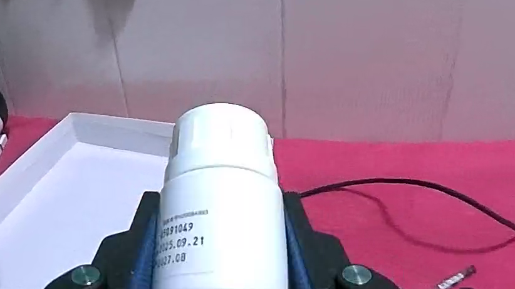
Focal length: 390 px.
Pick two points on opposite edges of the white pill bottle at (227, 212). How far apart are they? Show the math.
Physical size: about 3.3 cm
Opposite edges: (159, 212), (284, 212)
Apparent size = 284 - 159 = 125 px
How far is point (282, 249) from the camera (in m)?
0.091
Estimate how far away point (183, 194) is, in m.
0.097
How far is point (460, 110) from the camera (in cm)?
39.1
